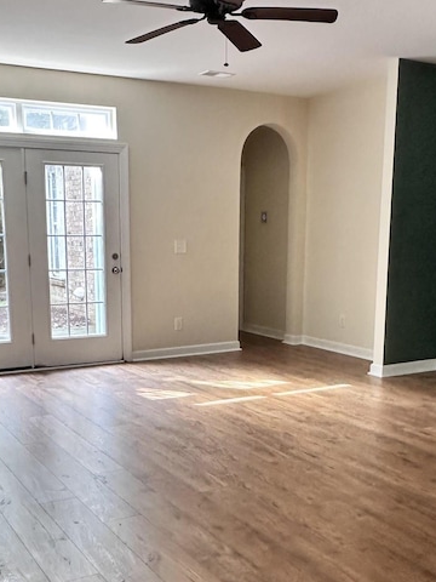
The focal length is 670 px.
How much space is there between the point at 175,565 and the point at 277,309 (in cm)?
573

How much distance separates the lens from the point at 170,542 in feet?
8.99

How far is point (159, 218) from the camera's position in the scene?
6.86 meters

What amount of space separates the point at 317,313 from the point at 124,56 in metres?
3.42

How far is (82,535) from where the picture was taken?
281 cm

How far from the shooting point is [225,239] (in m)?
7.30

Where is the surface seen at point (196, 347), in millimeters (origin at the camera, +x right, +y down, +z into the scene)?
(-228, 615, 7202)

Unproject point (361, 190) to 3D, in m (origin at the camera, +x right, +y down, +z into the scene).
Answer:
(1.46, -1.00, 6.98)

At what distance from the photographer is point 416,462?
3790 mm

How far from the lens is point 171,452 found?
3.91 m

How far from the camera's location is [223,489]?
3349 millimetres

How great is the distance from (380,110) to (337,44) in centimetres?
146

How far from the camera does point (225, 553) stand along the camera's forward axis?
264cm

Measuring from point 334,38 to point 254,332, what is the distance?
4.10 m

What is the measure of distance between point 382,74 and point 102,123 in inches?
105

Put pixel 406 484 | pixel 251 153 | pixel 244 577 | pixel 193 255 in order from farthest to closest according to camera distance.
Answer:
1. pixel 251 153
2. pixel 193 255
3. pixel 406 484
4. pixel 244 577

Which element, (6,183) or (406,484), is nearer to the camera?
(406,484)

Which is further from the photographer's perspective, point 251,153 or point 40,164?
point 251,153

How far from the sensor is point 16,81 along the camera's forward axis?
6142 millimetres

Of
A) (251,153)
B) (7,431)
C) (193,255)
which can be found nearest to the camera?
(7,431)

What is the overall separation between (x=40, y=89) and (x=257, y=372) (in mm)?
3221

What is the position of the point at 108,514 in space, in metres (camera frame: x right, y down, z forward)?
(-0.51, 1.04, 3.02)
